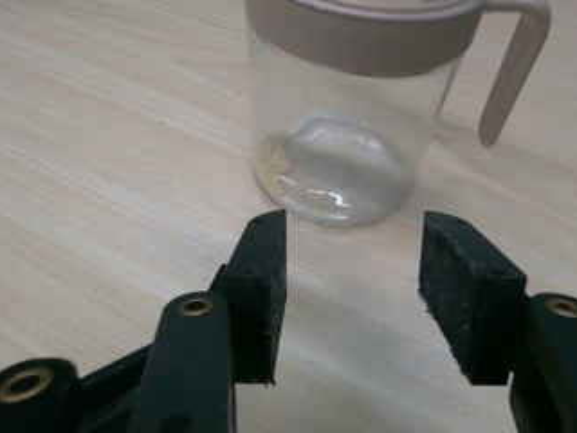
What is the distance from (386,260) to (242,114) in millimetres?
116

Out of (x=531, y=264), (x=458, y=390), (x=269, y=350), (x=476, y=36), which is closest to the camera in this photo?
(x=269, y=350)

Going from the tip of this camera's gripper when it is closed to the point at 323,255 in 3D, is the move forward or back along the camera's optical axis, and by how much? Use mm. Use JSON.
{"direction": "forward", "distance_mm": 56}

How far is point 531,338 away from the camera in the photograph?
0.062 meters

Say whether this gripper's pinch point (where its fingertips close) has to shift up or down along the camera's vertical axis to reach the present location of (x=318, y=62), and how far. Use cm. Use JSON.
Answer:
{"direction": "up", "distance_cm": 5.2}

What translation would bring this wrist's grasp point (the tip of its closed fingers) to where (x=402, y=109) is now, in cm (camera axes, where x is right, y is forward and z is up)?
(2.1, 1.8, 4.3)

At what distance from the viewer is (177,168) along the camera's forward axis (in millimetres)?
194

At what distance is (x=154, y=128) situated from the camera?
0.693ft

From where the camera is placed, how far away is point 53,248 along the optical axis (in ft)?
0.540

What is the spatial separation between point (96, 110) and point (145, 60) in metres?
0.054

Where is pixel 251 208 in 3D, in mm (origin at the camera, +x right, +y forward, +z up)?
(-16, 181, 4)

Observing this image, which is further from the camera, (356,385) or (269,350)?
(356,385)

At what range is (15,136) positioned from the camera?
20.3cm

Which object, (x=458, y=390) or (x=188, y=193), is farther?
(x=188, y=193)

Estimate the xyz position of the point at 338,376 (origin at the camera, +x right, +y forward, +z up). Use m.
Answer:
(0.018, 0.136, -0.056)

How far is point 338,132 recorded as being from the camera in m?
0.136

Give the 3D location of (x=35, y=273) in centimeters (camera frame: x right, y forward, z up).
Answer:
(-9.6, 15.7, -2.2)

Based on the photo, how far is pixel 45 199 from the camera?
180mm

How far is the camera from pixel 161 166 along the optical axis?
7.65 inches

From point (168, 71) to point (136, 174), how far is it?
8.6 cm

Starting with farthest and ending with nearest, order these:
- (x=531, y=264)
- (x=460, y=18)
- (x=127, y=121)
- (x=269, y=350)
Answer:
(x=127, y=121) → (x=531, y=264) → (x=460, y=18) → (x=269, y=350)

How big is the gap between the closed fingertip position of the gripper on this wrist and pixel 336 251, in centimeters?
5.8

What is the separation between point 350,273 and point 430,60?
0.285 ft

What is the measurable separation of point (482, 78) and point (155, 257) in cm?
23.8

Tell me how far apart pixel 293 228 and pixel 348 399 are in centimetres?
7.4

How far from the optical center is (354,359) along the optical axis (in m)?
0.140

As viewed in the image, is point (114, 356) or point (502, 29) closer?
point (114, 356)
